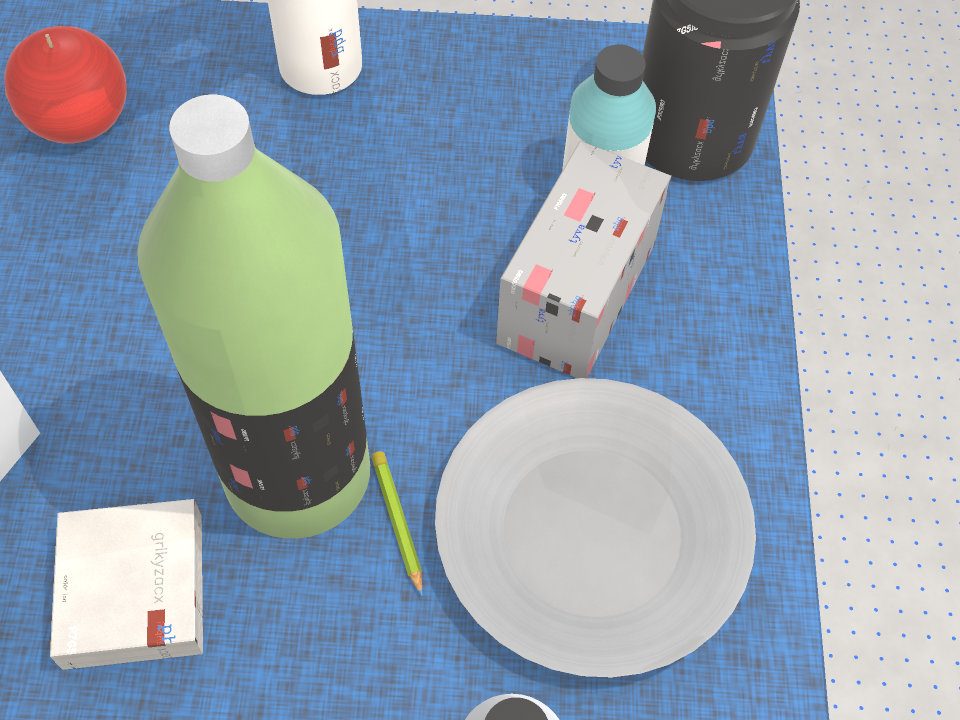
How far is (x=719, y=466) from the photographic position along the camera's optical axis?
722 millimetres

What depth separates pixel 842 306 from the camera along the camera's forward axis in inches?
66.64

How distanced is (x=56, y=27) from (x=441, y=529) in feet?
1.415

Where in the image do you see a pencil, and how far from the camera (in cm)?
[398, 519], 71.3 cm

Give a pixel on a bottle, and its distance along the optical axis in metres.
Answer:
(258, 324), 0.513 metres

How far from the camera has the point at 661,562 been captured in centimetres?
70.8

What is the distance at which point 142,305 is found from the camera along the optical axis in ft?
2.599

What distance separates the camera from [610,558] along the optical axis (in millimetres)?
708

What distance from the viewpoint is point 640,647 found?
2.198ft

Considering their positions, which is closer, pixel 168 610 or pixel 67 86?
pixel 168 610

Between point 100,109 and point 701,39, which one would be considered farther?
point 100,109

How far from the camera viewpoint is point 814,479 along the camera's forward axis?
5.118ft

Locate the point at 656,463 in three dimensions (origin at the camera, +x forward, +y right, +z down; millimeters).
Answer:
(736, 106, 62)

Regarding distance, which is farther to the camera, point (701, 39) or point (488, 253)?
point (488, 253)

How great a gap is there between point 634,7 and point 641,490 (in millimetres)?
1407

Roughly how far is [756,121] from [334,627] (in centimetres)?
42.4

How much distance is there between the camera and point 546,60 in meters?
0.907

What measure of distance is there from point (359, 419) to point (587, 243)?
0.178 meters

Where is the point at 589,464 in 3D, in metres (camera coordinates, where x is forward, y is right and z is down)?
(0.738, 0.066, 0.063)
